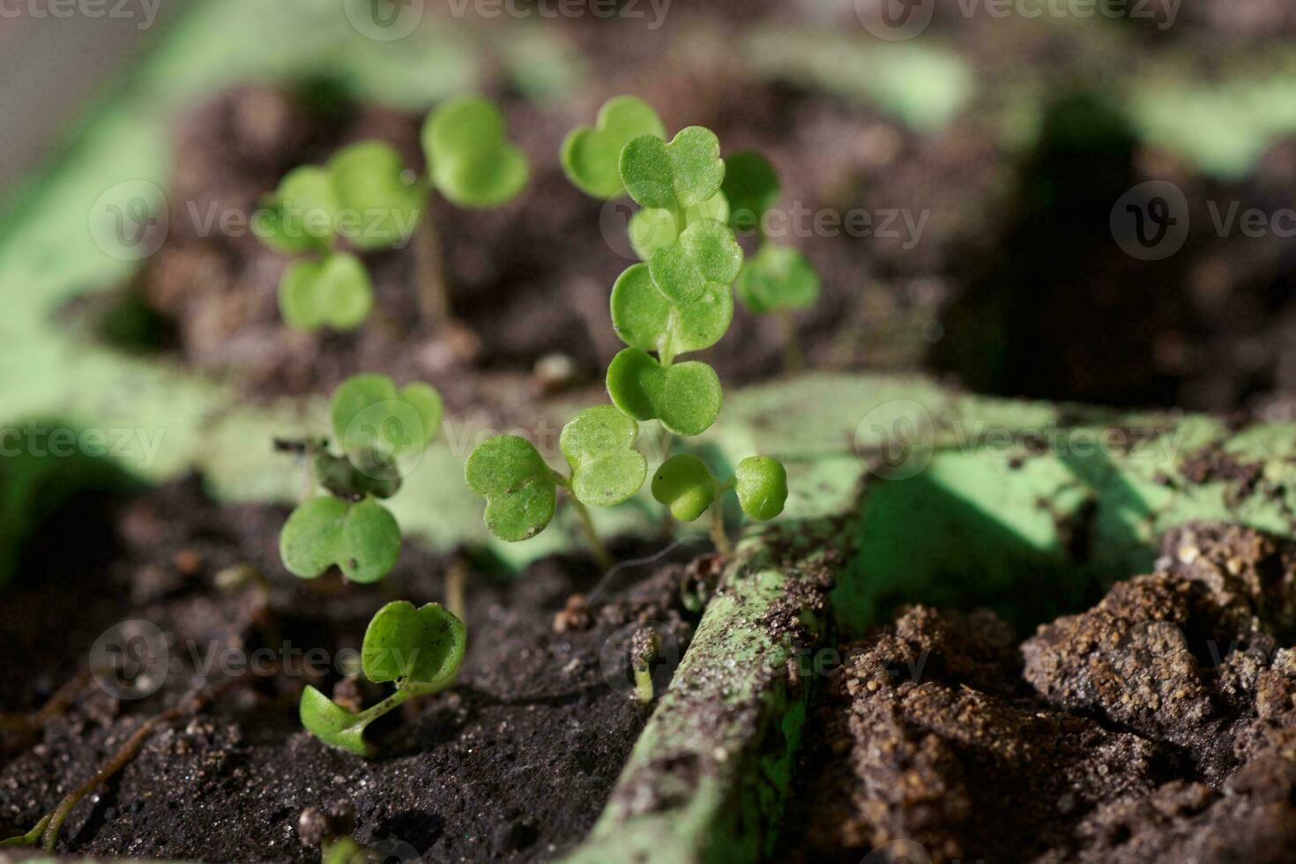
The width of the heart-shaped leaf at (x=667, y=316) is 10 mm.
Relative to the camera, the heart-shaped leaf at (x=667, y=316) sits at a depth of 157 mm.
